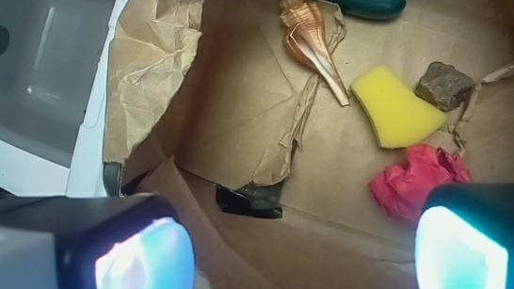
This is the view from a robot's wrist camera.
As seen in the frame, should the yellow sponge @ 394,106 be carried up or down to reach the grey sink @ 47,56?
Up
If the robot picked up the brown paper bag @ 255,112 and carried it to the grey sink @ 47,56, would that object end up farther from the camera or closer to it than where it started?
Farther
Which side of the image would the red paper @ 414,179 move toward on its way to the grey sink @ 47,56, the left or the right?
Left
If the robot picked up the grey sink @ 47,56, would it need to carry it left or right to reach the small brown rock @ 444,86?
Right
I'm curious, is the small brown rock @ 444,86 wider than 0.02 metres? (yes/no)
Yes
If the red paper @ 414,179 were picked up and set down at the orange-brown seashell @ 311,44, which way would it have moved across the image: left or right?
Left
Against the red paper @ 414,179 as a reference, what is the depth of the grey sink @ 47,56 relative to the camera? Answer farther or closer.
Farther
